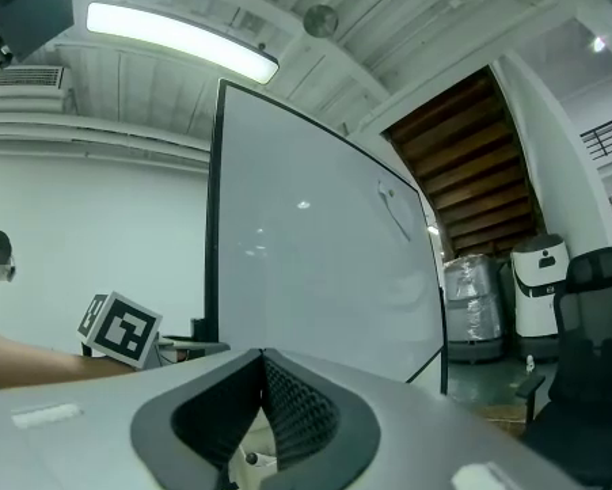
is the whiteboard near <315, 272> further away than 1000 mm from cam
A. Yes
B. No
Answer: B
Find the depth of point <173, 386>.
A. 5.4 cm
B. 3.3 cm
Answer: A
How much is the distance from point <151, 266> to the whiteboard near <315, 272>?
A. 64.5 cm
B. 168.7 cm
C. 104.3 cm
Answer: B
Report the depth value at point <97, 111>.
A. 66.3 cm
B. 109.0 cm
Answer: B
